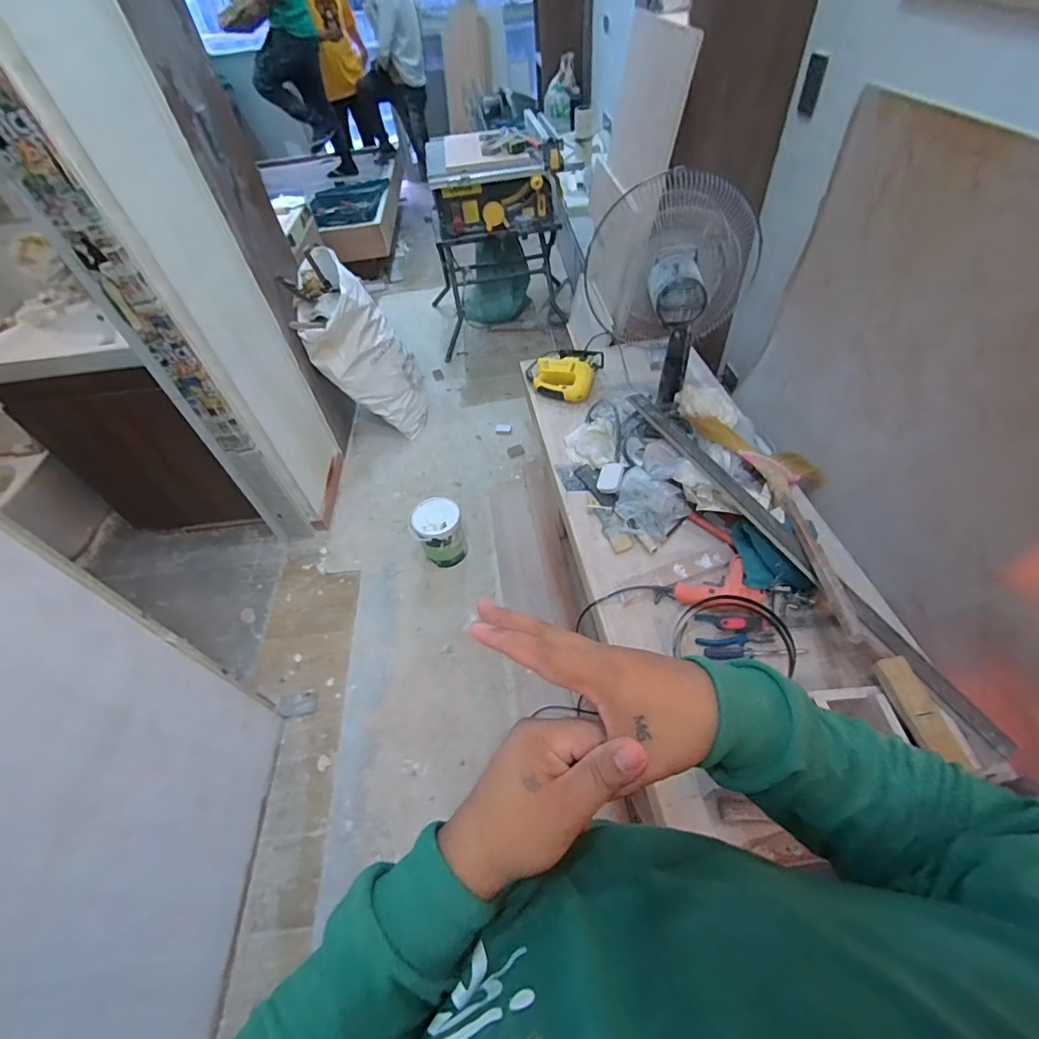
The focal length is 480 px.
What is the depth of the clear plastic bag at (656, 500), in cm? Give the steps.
Edges: (622, 480), (687, 515)
Physical span ≈ 18.1 cm
Span in the image = √((687 − 622)² + (515 − 480)²) = 74 px
Distance = focal length × physical span / span in the image = 480 × 18.1 / 74 = 117.4 cm
